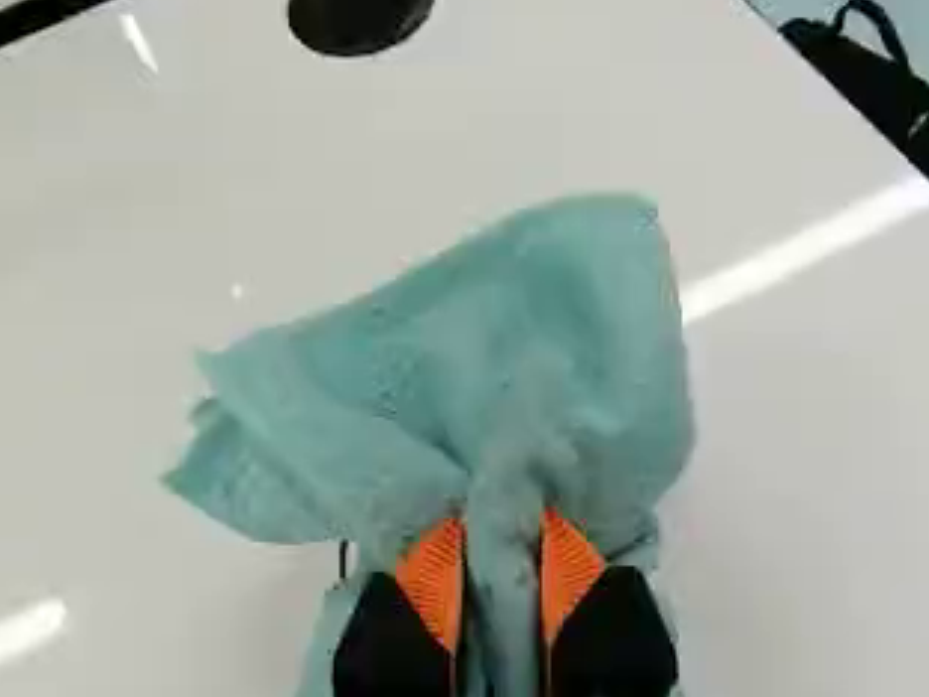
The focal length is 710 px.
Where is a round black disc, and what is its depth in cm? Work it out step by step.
Position in the image: (358, 4)
Endpoints: (290, 2), (433, 2)
Span in pixels = 433 - 290 = 143 px
Actual span: about 8.9 cm
Distance from the camera = focal length * actual span / span in pixels = 710 * 8.9 / 143 = 44.2 cm
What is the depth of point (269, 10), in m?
0.437
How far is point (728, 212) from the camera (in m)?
0.352
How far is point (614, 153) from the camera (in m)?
0.373
